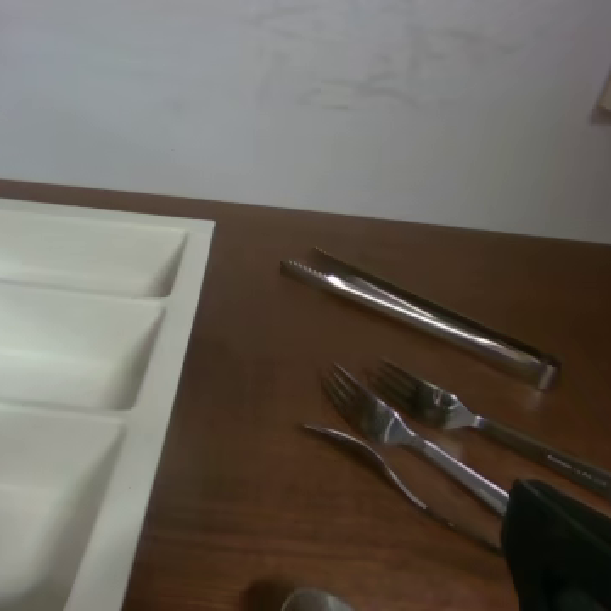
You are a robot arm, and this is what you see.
Q: Which direction, left or right, do you sweep the thin metal utensil @ (335,435) to get it closer to the gripper, as the camera sees it?
A: left
Q: If a ripple spread out evenly in all directions from the camera, which object would it pass first, the thin metal utensil @ (335,435) or the slim steel utensil @ (343,279)?
A: the thin metal utensil
Q: Moving straight from the camera at a steady speed, which of the slim steel utensil @ (343,279) or the thin metal utensil @ (335,435) would be reached sooner?
A: the thin metal utensil
